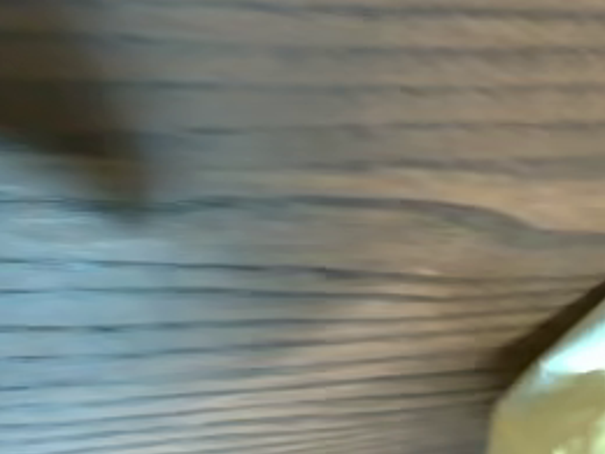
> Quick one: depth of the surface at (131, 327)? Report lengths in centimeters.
12.0
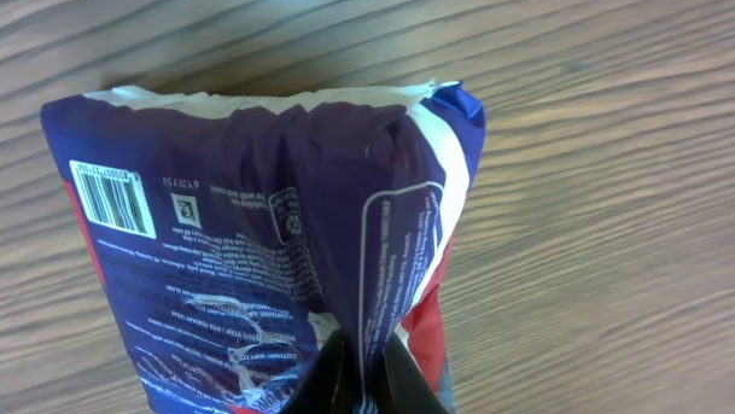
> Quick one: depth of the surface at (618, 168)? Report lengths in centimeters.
21.4
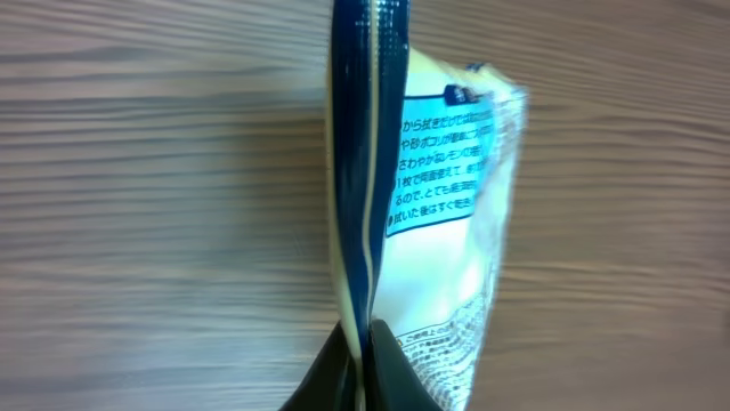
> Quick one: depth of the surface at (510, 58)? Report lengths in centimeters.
23.9
